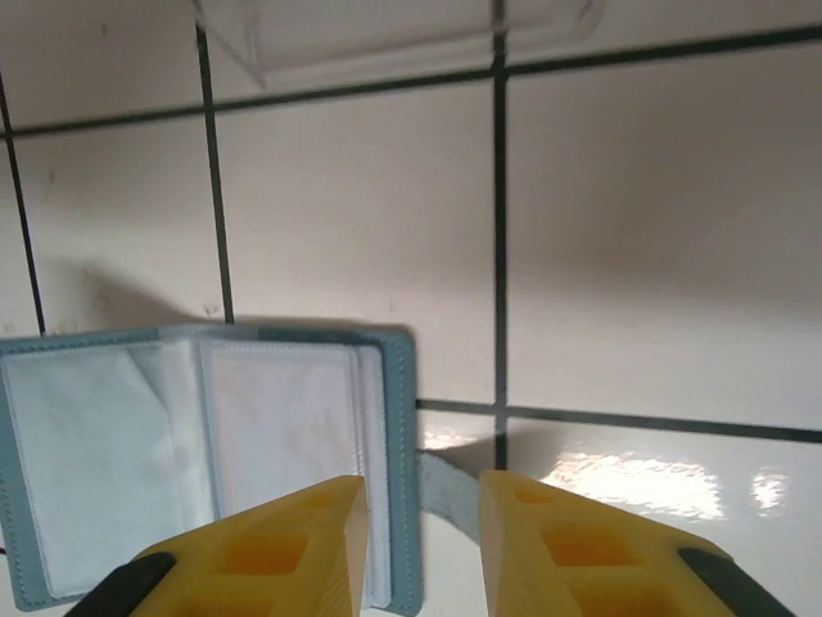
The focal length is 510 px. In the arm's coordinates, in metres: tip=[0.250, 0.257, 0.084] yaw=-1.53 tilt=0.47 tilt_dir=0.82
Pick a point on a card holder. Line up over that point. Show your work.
Card holder: at (194, 450)
Spot straight below the gripper: (495, 393)
Gap right in the picture ≈ -0.118 m
Gap up in the picture ≈ -0.033 m
Picture right, in the arm's axes = (cos(yaw), sin(yaw)) = (cos(-1.53), sin(-1.53)) = (0.041, -0.999)
Picture up, in the arm's axes = (-sin(yaw), cos(yaw)) = (0.999, 0.041)
Move = gap right × picture right + gap up × picture up = -0.118 × (0.041, -0.999) + (-0.033) × (0.999, 0.041) = (-0.038, 0.117) m
New position = tip + move = (0.250, 0.257) + (-0.038, 0.117) = (0.212, 0.374) m
Length of the move = √((-0.038)² + 0.117²) = 0.123 m
Already lined up (within 0.02 m)? 0.123 ≥ 0.02, so no
